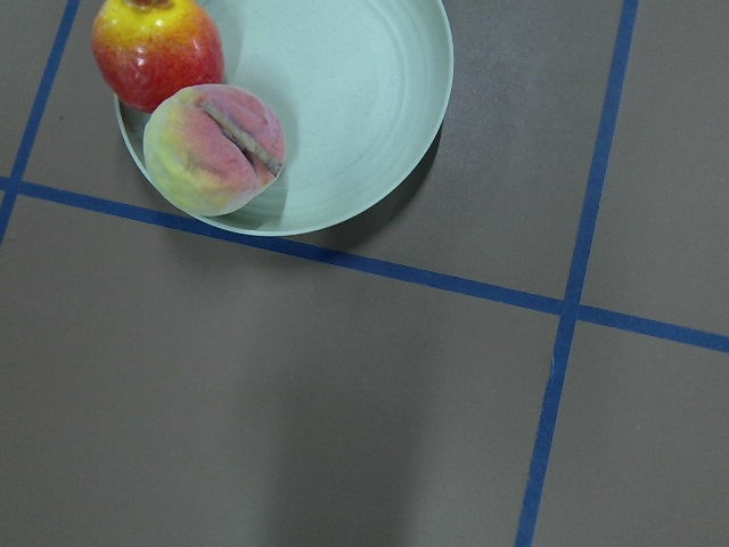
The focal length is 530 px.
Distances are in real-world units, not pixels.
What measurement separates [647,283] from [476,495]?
0.178 m

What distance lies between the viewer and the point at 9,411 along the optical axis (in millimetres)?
369

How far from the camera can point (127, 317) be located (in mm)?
370

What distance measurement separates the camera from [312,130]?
371 millimetres

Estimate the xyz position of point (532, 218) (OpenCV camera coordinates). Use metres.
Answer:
(0.113, -0.036, 0.355)

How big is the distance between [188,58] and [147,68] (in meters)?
0.025

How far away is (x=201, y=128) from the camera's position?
0.981 feet

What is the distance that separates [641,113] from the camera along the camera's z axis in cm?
35.7

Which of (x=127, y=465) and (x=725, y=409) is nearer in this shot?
(x=725, y=409)

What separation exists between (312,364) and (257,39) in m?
0.235

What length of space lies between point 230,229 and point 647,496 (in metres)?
0.316

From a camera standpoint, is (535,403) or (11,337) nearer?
(535,403)

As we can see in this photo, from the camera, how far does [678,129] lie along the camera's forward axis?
0.354 meters

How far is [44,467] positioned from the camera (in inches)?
14.28

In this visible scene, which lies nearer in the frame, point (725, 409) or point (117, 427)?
point (725, 409)

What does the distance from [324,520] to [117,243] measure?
239 mm

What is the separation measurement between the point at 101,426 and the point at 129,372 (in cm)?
4.2

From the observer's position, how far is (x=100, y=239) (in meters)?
0.378

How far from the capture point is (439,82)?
1.145 feet

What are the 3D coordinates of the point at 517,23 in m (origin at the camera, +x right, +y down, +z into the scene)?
(0.108, -0.176, 0.372)

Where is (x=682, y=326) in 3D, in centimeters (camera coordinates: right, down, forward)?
(20.6, 3.6, 34.0)
